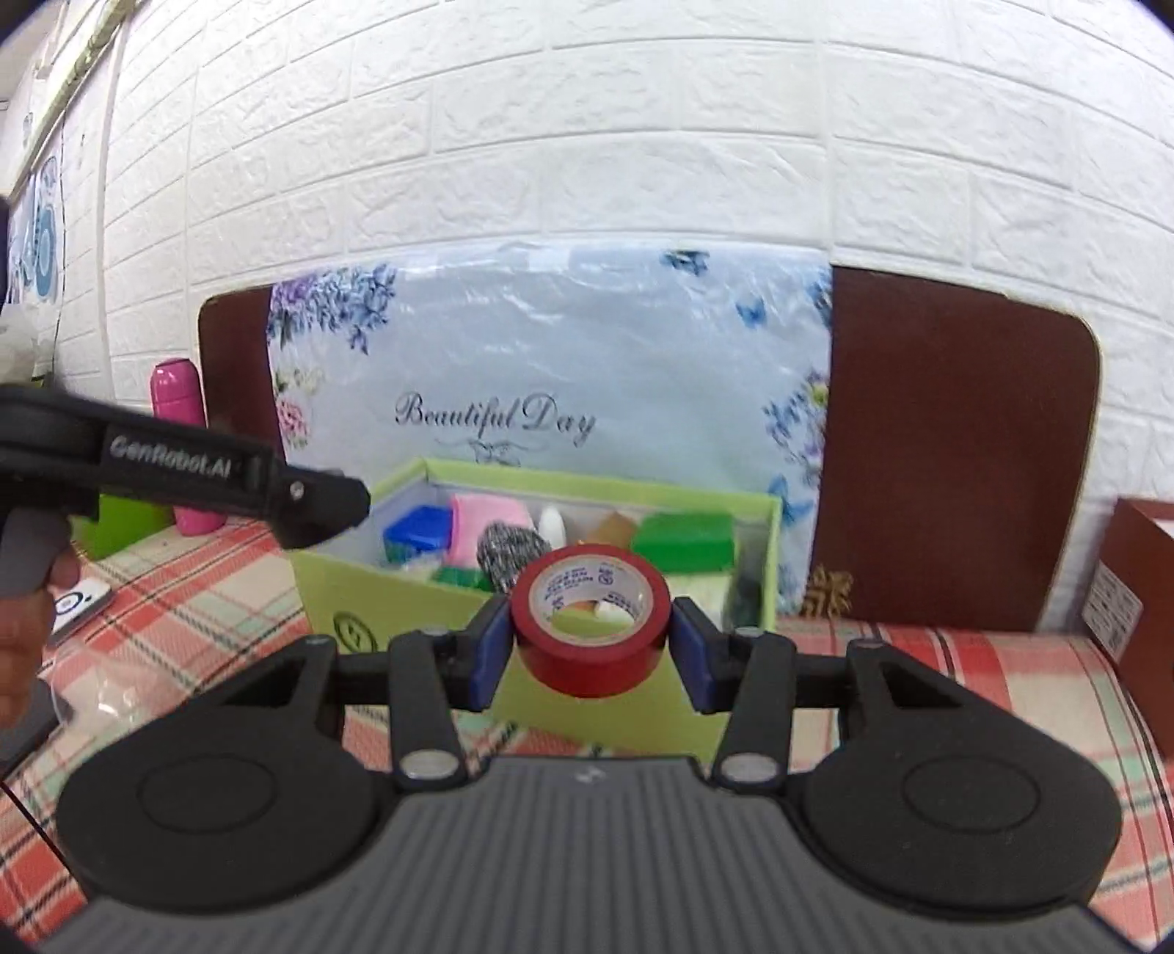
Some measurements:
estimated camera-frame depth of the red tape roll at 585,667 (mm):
116
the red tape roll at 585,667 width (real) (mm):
37
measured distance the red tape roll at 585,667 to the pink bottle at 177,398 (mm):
572
